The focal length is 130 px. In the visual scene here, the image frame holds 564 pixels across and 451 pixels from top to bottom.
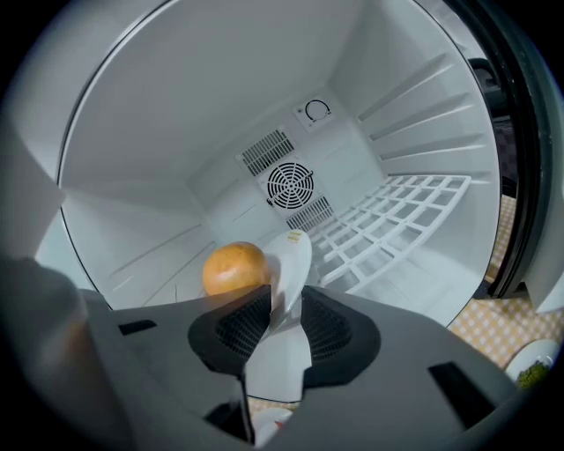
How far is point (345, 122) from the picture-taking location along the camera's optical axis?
20.8cm

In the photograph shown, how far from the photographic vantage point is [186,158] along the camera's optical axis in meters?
0.166

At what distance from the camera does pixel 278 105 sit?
18.1 cm

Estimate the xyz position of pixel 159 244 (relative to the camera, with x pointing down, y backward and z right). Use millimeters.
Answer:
(28, -132, -156)

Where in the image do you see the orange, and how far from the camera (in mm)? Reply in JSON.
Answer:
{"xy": [234, 269], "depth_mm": 116}

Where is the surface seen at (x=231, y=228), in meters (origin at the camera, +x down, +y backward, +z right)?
(0.012, -0.260, -0.105)

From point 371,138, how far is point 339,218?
16.5 centimetres

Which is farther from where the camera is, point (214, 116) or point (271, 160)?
point (271, 160)

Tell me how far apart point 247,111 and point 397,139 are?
0.235 m

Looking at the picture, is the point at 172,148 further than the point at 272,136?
No

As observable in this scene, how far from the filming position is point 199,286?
15.6 centimetres

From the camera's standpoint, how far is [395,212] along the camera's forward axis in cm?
13.5

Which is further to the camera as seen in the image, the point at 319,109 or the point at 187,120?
the point at 319,109

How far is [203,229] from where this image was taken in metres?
0.230

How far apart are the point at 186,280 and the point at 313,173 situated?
261 mm

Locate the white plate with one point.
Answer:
[293,255]

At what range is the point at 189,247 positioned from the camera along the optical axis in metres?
0.181

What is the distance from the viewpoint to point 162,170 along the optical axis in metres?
0.146

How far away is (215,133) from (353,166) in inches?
9.75

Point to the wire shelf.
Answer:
(397, 210)
